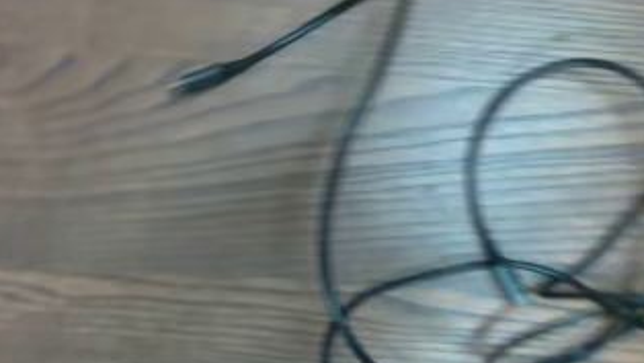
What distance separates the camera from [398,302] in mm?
385

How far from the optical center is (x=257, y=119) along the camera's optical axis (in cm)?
39.2

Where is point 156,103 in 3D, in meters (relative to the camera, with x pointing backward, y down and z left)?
(-0.396, -0.042, 0.089)

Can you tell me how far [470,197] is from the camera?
38.3 centimetres

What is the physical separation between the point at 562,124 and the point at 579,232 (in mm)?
66

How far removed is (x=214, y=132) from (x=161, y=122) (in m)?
0.029

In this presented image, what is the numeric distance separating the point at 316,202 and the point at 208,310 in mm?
88

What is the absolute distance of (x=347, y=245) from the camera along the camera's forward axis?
1.272 ft

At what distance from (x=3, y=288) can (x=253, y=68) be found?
18.4 centimetres

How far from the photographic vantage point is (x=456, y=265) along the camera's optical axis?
383 mm

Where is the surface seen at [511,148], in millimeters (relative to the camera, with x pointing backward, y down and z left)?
(-382, -20, -112)

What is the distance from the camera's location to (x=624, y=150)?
378 mm

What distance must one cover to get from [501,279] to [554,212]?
0.169 feet

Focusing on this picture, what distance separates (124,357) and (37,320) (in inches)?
2.00

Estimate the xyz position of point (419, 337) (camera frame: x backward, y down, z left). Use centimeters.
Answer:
(-38.5, 9.2, -5.8)

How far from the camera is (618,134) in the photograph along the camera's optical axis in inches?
14.88

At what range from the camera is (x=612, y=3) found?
0.379m

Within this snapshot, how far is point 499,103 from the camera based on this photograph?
38.3cm
